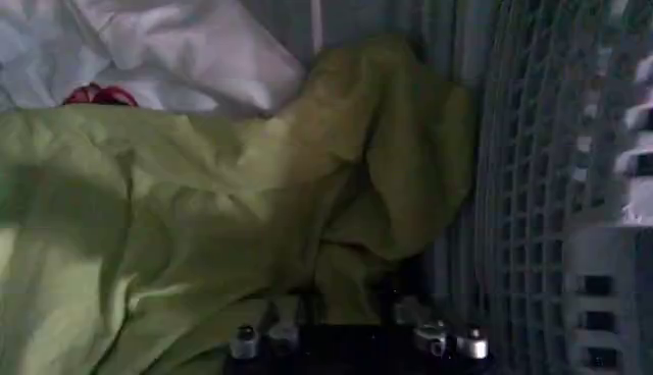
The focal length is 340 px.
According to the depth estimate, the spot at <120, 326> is 22.4 cm from the camera.
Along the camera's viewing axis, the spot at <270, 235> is 21.8 cm out.
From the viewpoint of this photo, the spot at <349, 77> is 20.4 cm away.
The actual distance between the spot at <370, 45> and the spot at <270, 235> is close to 13.4 cm.
